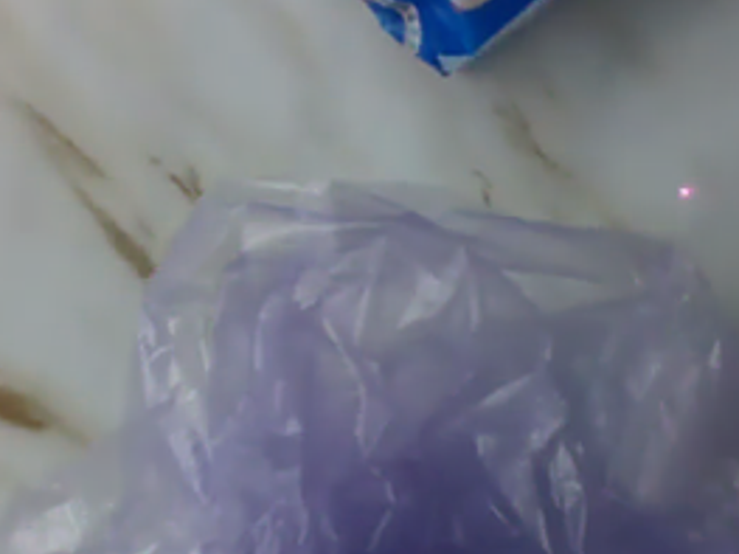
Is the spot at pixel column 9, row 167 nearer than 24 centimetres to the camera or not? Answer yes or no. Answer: no
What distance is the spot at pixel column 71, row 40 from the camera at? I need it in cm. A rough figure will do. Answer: 38 centimetres
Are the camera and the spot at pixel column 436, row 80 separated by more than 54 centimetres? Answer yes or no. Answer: no
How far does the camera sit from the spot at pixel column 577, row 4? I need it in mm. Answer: 363 millimetres
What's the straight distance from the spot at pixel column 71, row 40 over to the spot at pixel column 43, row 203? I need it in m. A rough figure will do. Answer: 0.05 metres
